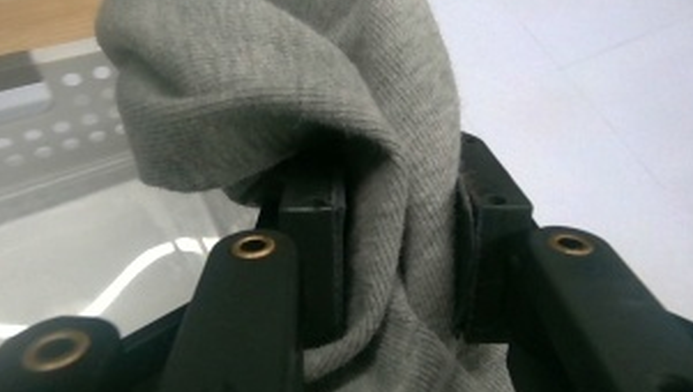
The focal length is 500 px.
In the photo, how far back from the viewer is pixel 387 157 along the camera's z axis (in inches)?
3.53

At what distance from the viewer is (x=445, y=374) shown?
0.091m

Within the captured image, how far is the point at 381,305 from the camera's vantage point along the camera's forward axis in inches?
3.60

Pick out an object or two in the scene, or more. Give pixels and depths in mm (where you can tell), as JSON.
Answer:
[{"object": "glossy clear sheet", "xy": [21, 282]}, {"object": "fabric", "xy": [332, 100], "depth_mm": 87}]

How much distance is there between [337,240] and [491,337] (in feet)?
0.108

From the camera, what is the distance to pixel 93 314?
0.897 ft

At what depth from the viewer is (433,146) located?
0.306 ft

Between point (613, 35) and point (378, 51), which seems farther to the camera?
point (613, 35)

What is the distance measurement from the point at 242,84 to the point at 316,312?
0.137 feet

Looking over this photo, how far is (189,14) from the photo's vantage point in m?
0.096

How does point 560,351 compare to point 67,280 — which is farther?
point 67,280

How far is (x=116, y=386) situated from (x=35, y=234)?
271 millimetres

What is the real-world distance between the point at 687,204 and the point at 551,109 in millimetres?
133

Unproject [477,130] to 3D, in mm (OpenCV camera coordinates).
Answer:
(103, -51, 390)

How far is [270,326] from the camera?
63 millimetres

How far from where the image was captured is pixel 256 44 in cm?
9.1

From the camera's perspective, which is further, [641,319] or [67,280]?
[67,280]

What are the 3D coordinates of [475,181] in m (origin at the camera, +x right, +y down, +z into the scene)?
(0.024, -0.003, 0.092)
